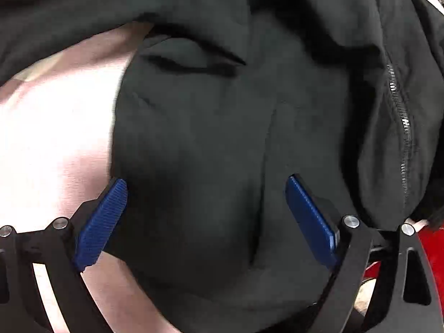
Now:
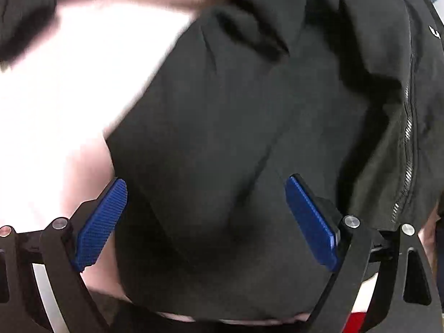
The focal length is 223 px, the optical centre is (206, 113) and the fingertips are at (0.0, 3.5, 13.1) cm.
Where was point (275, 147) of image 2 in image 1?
[269, 153]
